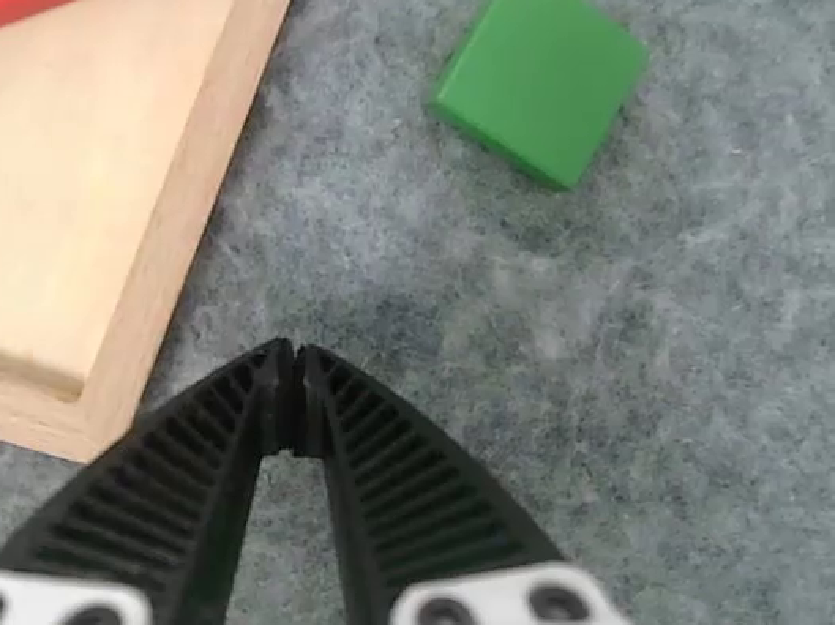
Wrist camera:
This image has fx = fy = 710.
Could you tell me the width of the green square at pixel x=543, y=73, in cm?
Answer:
To fit around the green square at pixel x=543, y=73, the fingers should spread 3.6 centimetres.
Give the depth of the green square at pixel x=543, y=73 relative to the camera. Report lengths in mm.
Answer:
The green square at pixel x=543, y=73 appears at a camera distance of 149 millimetres.
